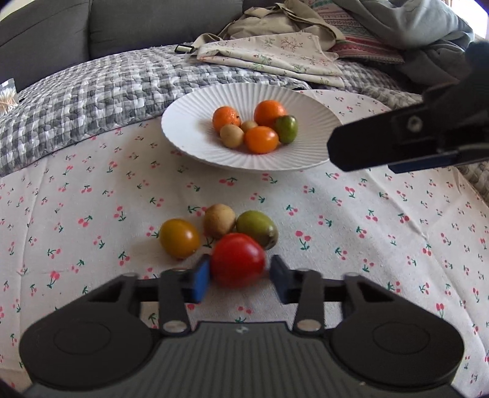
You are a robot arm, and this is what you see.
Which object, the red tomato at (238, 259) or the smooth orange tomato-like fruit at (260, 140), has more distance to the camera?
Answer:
smooth orange tomato-like fruit
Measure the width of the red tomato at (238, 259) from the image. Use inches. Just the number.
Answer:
1.3
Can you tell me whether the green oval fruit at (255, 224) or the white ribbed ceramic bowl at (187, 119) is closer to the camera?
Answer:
green oval fruit
